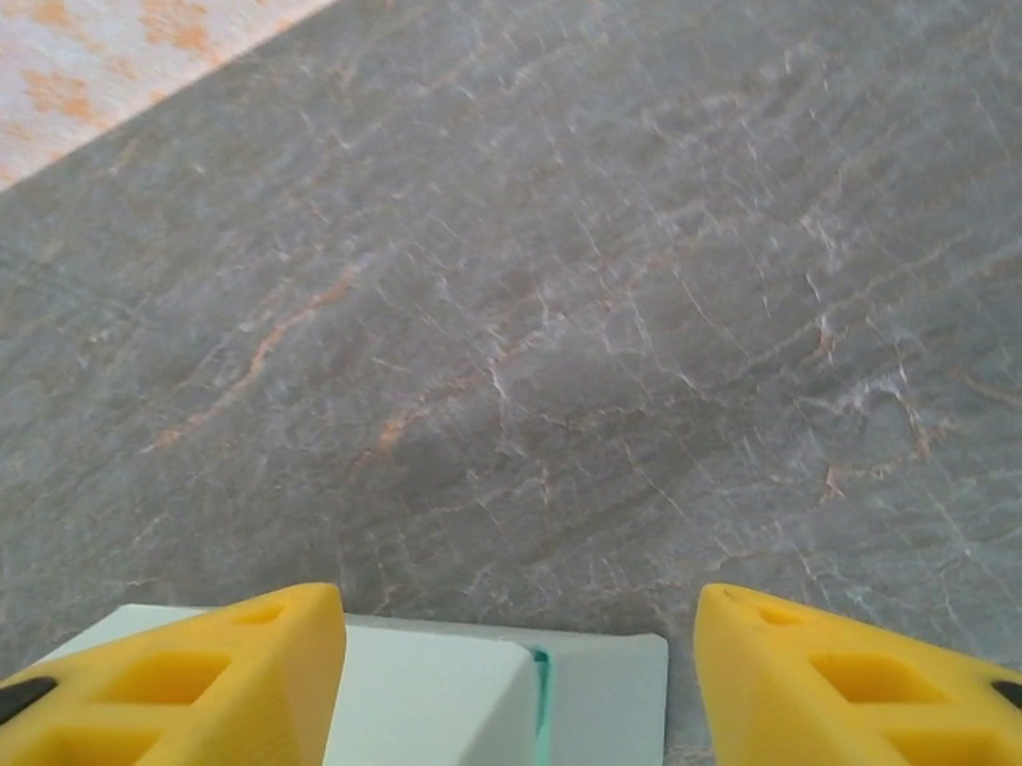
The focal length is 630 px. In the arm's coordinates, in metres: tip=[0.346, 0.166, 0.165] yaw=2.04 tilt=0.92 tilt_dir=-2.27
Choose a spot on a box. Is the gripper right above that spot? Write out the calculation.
Box: at (431, 702)
Where the gripper would land: (714, 617)
Error right in the picture ≈ -0.032 m
Error up in the picture ≈ -0.016 m
Picture right, in the arm's axes = (cos(yaw), sin(yaw)) = (cos(2.04), sin(2.04)) = (-0.452, 0.892)
Picture up, in the arm's axes = (-sin(yaw), cos(yaw)) = (-0.892, -0.452)
Move = error right · picture right + error up · picture up = -0.032 · (-0.452, 0.892) + (-0.016) · (-0.892, -0.452) = (0.029, -0.021) m
Goal = tip + move = (0.346, 0.166) + (0.029, -0.021) = (0.375, 0.145) m
Length of the move = √(0.029² + (-0.021)²) = 0.036 m
Lined up (within 0.02 m)? 0.036 ≥ 0.02, so no
